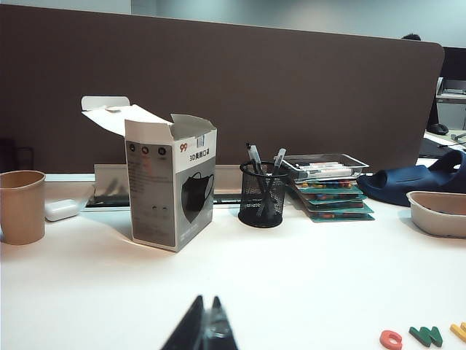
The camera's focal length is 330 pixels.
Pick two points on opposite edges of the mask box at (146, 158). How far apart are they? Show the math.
Physical span: about 22.3 cm
Endpoints: (142, 243), (149, 112)
Span in the image = sqrt((149 - 142)^2 + (243 - 112)^2) = 131 px
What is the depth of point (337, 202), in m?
0.648
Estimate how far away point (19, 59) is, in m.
0.618
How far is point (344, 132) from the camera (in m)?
0.792
